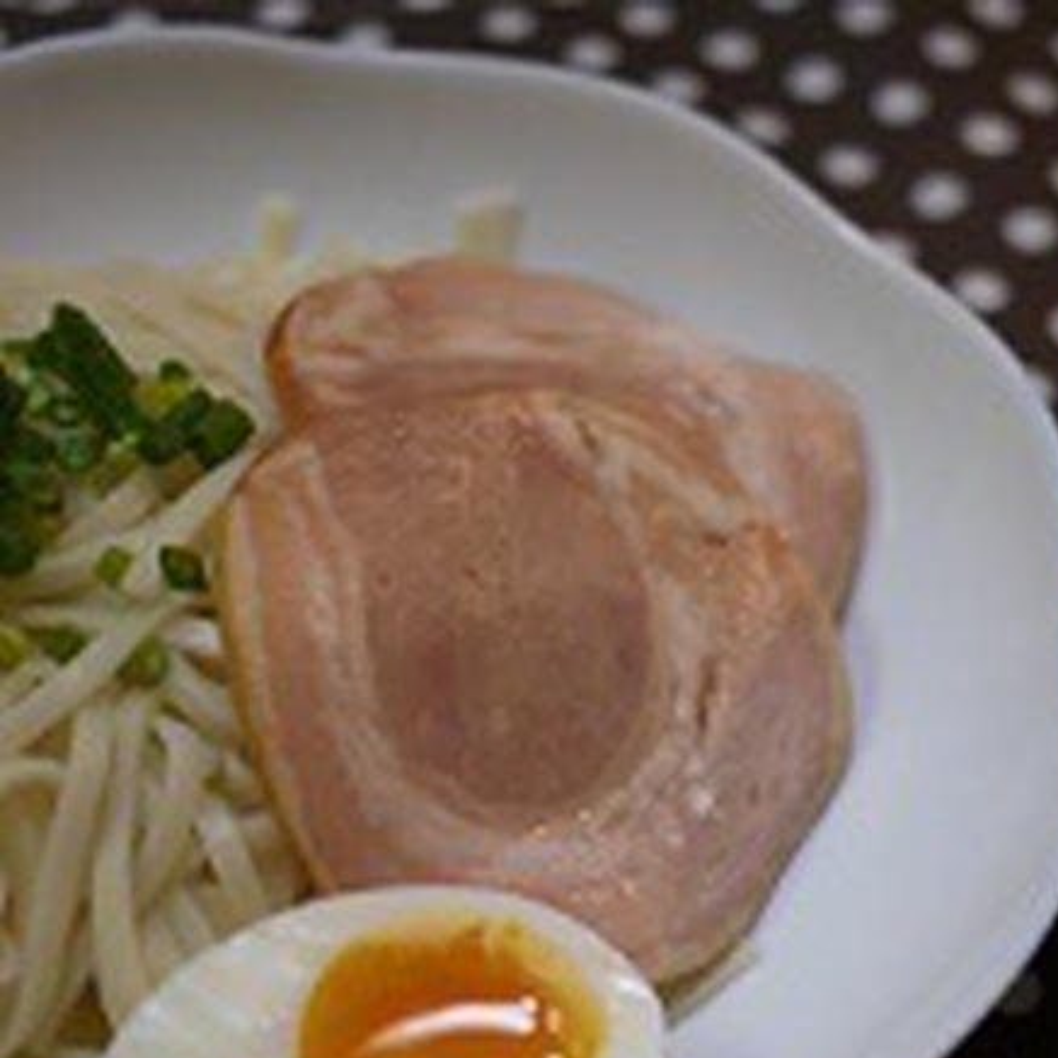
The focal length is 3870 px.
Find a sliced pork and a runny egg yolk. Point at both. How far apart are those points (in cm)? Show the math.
Sliced pork: pixel (531, 667), depth ≈ 39.4 cm
Runny egg yolk: pixel (441, 1047), depth ≈ 36.7 cm
Offset across the image ≈ 3.7 cm
Depth offset = 39.4 − 36.7 = 2.7 cm
Straight-line distance = √(offset across the image² + depth offset²) = √(3.7² + 2.7²) = 4.6 cm
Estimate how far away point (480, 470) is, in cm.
40.2
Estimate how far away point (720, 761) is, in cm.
39.9
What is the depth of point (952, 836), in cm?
39.7
